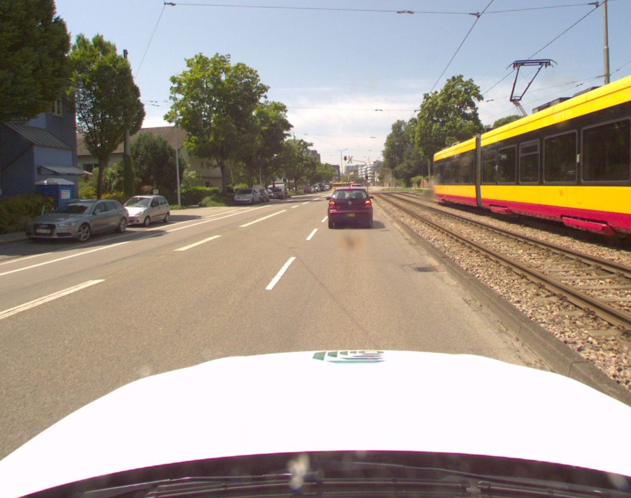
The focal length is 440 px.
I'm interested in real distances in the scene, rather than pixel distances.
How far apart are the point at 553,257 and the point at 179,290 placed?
6958 mm

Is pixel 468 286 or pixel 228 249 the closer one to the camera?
pixel 468 286

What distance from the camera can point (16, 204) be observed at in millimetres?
18904

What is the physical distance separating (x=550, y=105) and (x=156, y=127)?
57.3 m

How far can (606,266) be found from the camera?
23.5ft

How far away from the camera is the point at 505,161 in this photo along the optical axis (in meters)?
14.7

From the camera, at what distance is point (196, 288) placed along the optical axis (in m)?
6.83

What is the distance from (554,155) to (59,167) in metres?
23.3

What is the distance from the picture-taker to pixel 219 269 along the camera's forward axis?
8433 millimetres

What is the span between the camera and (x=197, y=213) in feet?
106

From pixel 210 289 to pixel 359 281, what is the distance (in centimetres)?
231

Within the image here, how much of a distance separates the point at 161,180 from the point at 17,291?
3245 centimetres

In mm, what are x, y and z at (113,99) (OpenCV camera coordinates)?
(-12064, -8913, 26107)

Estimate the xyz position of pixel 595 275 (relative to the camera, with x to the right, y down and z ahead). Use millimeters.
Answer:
(4420, 408, 6759)

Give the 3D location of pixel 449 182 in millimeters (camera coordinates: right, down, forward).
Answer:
(7578, -3673, 23926)

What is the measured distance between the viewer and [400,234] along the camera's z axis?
1321 cm

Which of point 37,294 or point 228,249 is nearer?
point 37,294

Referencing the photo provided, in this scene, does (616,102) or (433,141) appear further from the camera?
(433,141)

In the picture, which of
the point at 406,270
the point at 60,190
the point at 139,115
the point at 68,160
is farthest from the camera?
the point at 139,115

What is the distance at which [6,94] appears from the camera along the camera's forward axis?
17134 mm

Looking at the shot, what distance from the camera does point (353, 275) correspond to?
7.52 meters

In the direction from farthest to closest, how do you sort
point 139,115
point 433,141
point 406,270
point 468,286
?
point 433,141 → point 139,115 → point 406,270 → point 468,286

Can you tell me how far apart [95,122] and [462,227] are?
73.9 feet
